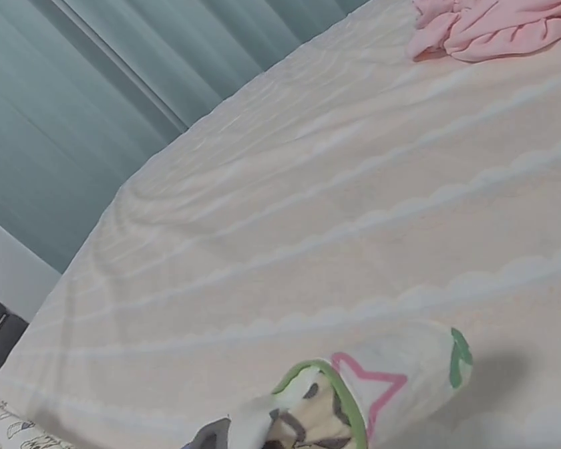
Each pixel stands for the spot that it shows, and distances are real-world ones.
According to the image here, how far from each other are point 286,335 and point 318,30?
121.6 centimetres

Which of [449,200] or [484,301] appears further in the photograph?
[449,200]

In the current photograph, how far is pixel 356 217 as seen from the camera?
0.898 feet

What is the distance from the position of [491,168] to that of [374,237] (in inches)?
3.68

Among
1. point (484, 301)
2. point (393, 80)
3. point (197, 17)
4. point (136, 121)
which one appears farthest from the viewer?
point (136, 121)

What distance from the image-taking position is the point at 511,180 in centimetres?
20.0

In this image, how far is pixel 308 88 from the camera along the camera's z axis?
23.88 inches

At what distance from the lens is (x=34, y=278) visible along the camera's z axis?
2025 mm

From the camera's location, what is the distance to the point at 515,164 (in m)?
0.205

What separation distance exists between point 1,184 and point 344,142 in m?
2.222

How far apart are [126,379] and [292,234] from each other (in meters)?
0.225

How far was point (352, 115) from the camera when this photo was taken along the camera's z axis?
0.409 m

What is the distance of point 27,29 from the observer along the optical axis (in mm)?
1146

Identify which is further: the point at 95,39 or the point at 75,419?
the point at 95,39

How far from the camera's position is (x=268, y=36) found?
118.8 cm

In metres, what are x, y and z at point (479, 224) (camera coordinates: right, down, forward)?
(0.119, -0.001, 0.196)

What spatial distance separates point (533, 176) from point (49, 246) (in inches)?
99.05

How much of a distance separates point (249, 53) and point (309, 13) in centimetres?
26.7

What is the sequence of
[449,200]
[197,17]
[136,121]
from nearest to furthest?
[449,200] → [197,17] → [136,121]

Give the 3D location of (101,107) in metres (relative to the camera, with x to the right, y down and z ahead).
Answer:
(-0.791, -0.542, 1.389)

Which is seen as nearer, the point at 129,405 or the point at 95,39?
the point at 129,405

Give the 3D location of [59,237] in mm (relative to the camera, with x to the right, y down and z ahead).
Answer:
(-1424, 74, 1948)

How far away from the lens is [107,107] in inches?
54.62
